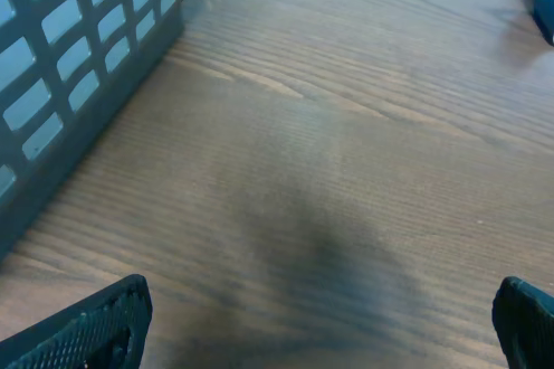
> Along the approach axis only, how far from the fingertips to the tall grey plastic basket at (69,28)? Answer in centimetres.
11 cm
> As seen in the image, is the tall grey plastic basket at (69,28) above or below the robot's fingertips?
Above
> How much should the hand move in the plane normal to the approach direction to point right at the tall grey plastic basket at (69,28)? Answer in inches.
Left: 5 in, up: 2 in
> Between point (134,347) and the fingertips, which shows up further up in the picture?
The fingertips
